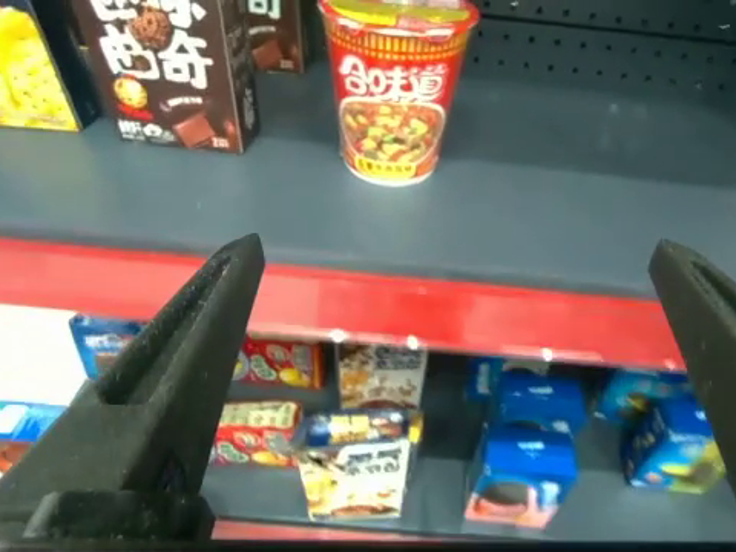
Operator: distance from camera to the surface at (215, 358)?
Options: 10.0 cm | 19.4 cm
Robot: 10.0 cm
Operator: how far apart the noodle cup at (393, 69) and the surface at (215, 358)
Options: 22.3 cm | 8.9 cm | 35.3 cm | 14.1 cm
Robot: 22.3 cm
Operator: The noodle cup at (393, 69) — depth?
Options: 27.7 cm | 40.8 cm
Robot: 27.7 cm
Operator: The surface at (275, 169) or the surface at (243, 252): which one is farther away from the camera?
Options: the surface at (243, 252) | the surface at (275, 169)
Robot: the surface at (275, 169)
